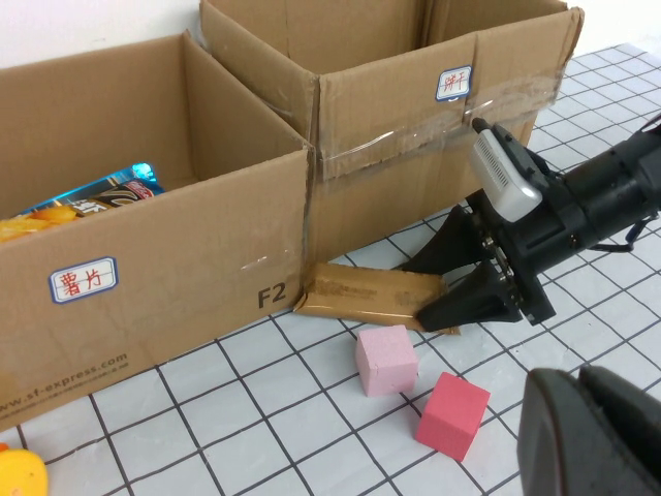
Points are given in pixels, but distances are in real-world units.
Estimate the distance that separates the spot at pixel <461, 388> and the spot at pixel <107, 393>.
About 24.8 centimetres
Estimate the distance that separates the spot at pixel <286, 200> and the spot at pixel <177, 261>.
About 8.5 centimetres
Estimate the distance that separates the spot at pixel <505, 109> and the spot at pixel <596, 174>.
About 14.7 centimetres
What's the depth of the spot at pixel <286, 200> in this frame?
About 43.1 centimetres
